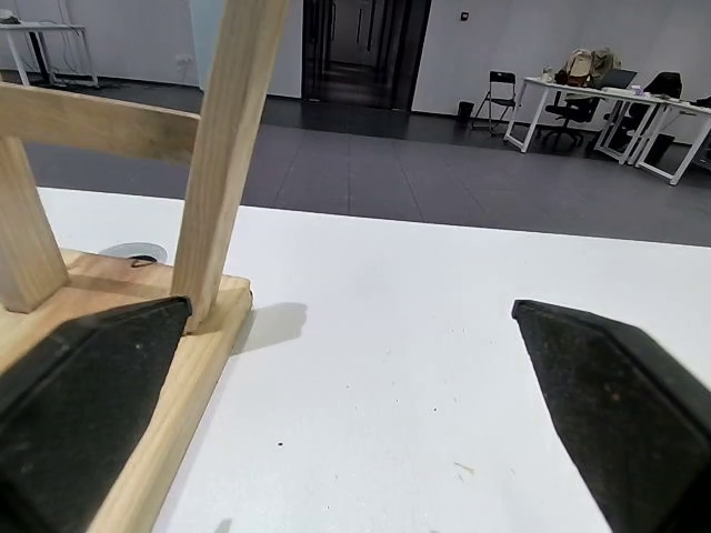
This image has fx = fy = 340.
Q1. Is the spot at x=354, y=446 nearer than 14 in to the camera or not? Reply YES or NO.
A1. YES

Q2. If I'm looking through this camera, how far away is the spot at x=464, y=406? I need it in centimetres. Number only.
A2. 21.0

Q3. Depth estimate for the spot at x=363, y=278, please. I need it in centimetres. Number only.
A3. 30.8

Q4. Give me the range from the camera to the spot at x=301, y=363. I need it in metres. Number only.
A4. 0.223

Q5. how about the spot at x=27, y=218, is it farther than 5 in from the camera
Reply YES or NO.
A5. YES

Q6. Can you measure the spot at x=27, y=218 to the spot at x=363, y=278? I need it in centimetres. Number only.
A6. 23.6

